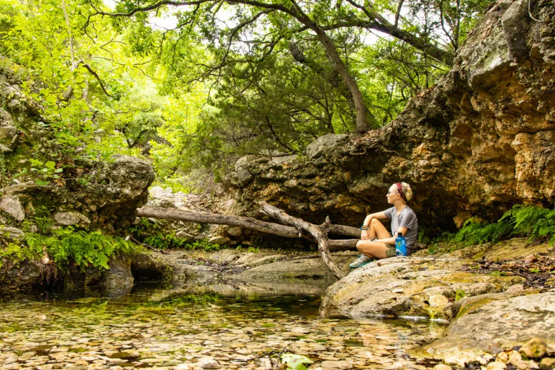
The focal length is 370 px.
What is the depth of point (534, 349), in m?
2.141
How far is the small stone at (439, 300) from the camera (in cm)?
407.8
